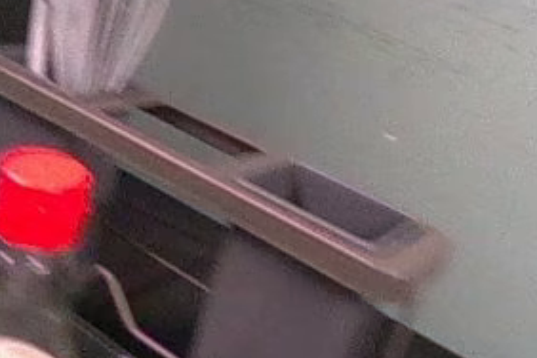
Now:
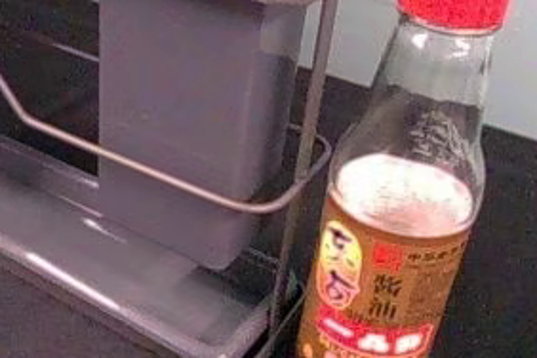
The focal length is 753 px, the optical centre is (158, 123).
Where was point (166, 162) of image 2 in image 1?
out of view
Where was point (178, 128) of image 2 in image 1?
out of view
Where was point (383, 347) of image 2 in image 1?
out of view
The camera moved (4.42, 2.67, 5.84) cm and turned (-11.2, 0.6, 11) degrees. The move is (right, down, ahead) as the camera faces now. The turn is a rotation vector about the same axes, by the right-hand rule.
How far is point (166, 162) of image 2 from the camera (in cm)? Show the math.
Match in image 1: out of view, so can't triangulate
Estimated depth: about 26.0 cm
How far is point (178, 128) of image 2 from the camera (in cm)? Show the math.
Match in image 1: out of view, so can't triangulate
Estimated depth: about 25.1 cm
